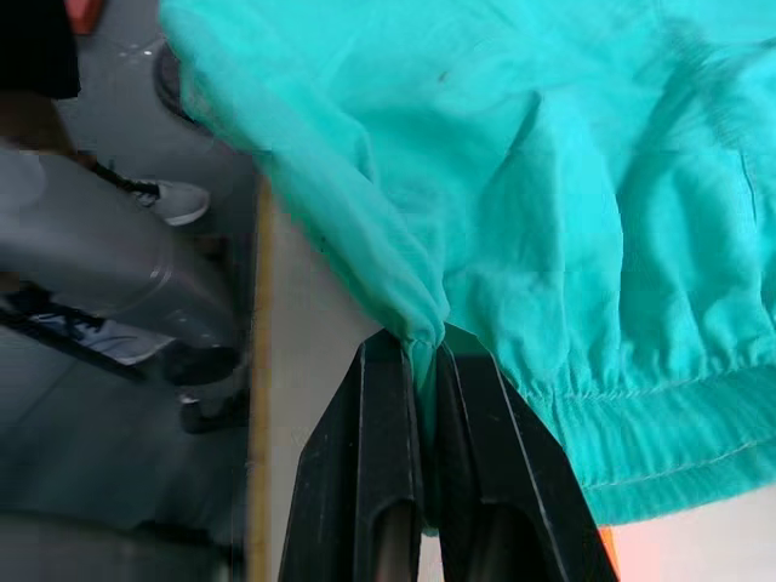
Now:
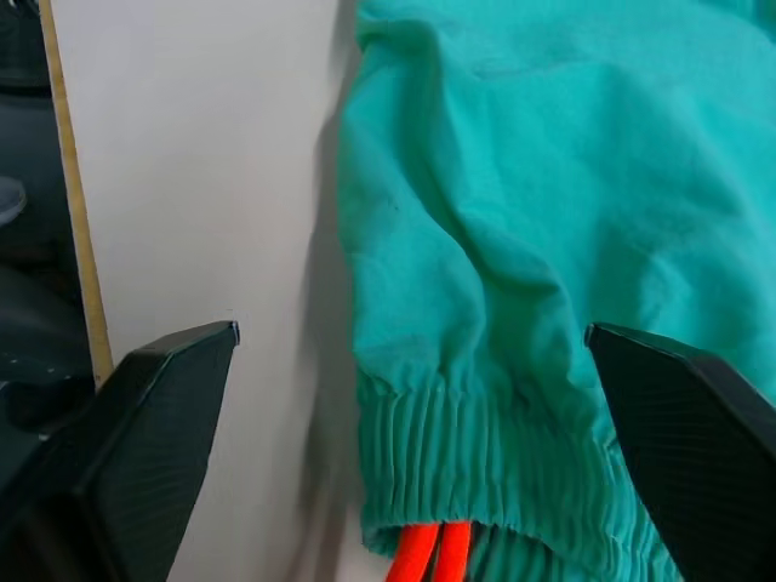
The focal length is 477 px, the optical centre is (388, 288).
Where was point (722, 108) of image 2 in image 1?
out of view
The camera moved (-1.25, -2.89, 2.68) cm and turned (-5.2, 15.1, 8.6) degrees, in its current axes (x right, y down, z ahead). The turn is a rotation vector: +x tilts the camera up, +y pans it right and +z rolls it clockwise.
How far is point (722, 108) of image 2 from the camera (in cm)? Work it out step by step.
Same point in image 1: out of view, so can't triangulate
Estimated depth ≈ 16.3 cm
